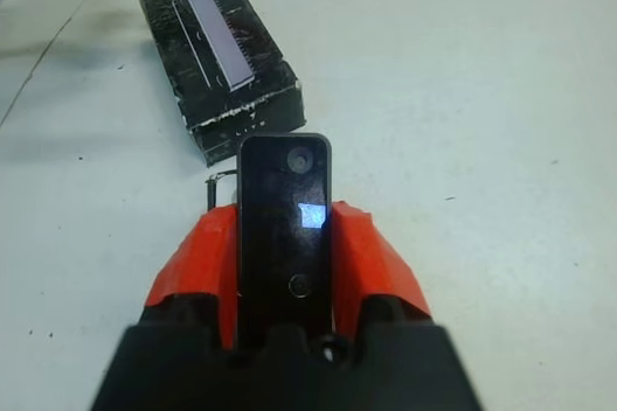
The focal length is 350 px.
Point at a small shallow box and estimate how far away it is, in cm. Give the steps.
Position in the image: (235, 86)
Opposite edges: (171, 81), (271, 38)
Apparent span = √((271 − 171)² + (81 − 38)²) = 109 px
Real span ≈ 5.4 cm
Depth = focal length × real span ÷ apparent span = 350 × 5.4 ÷ 109 = 17.3 cm
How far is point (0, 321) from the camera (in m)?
0.156
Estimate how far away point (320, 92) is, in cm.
19.1
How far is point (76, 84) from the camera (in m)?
0.214
